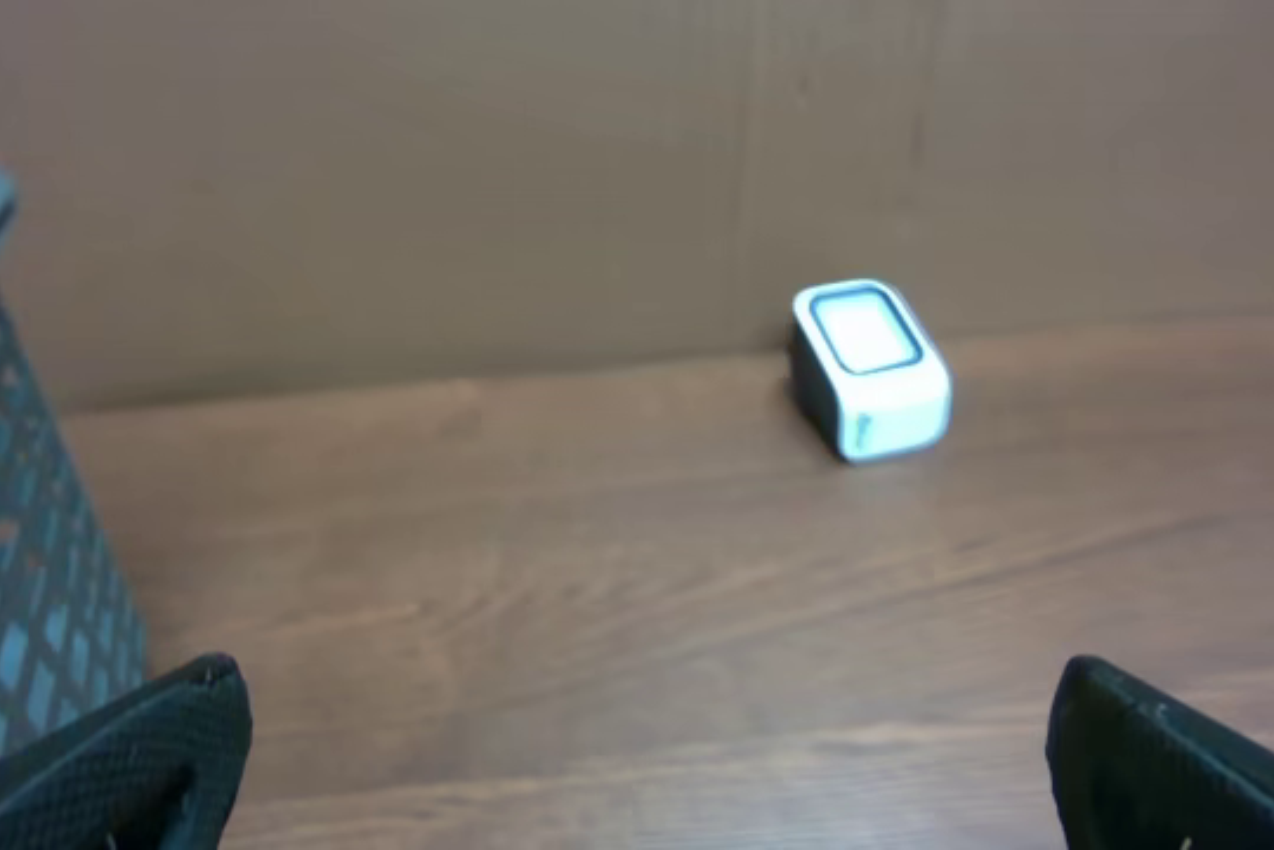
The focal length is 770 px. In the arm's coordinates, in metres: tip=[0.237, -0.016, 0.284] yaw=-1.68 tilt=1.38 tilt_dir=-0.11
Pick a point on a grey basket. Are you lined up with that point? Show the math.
Grey basket: pixel (10, 633)
Going straight down, the gripper lands: below the image
Offset right in the image ≈ -0.222 m
Offset up in the image ≈ 0.116 m
Image right, in the arm's axes = (cos(yaw), sin(yaw)) = (cos(-1.68), sin(-1.68)) = (-0.109, -0.994)
Image up, in the arm's axes = (-sin(yaw), cos(yaw)) = (0.994, -0.109)
Move = offset right · image right + offset up · image up = -0.222 · (-0.109, -0.994) + 0.116 · (0.994, -0.109) = (0.140, 0.208) m
Target = tip + move = (0.237, -0.016) + (0.140, 0.208) = (0.377, 0.192) m
Distance to move = √(0.140² + 0.208²) = 0.251 m
Lined up (within 0.02 m)? 0.251 ≥ 0.02, so no
